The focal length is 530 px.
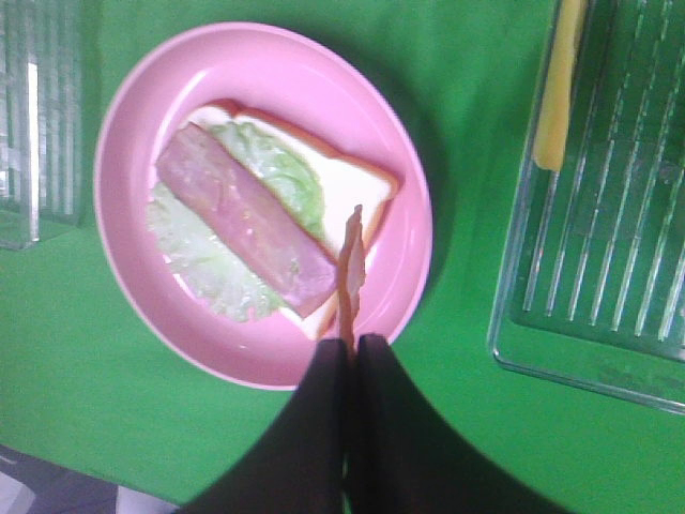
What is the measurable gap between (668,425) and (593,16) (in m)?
0.216

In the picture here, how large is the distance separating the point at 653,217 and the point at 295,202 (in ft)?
0.606

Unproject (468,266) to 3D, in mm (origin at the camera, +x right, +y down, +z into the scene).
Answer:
(71, 16, 305)

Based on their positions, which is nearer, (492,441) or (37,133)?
(492,441)

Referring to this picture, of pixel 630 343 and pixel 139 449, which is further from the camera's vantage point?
pixel 139 449

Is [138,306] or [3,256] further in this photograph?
[3,256]

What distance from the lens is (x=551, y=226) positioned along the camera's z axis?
0.286m

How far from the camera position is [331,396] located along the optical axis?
0.091m

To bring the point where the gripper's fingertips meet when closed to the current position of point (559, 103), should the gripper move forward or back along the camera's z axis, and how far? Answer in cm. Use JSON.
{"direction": "forward", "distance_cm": 7.7}

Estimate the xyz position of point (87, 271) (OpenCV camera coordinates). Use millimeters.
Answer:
(-184, 24, 389)

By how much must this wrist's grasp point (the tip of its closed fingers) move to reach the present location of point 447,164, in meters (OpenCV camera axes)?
(0.058, -0.072, 0.176)

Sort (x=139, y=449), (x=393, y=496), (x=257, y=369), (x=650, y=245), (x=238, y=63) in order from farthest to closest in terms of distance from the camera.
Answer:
(x=139, y=449)
(x=257, y=369)
(x=238, y=63)
(x=650, y=245)
(x=393, y=496)

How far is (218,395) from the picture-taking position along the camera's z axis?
1.235ft

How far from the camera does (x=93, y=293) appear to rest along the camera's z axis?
392 millimetres

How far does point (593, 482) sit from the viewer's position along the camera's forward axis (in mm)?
307

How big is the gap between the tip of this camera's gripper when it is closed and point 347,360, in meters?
0.016

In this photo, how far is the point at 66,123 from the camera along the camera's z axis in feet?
1.196

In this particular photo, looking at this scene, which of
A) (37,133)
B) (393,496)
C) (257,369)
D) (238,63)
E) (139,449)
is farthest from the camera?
(139,449)

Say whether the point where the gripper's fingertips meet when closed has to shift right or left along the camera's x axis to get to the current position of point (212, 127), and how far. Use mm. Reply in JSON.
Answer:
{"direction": "left", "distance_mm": 74}

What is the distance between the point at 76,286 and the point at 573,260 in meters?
0.336

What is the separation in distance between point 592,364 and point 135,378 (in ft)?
1.013

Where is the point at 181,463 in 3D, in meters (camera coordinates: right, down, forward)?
(-0.119, 0.166, 0.399)

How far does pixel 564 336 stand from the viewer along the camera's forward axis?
0.976ft

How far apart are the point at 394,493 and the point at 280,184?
245mm

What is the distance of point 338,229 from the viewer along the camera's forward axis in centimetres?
29.9

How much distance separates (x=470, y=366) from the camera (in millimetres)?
316

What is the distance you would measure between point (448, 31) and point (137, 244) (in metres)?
0.228
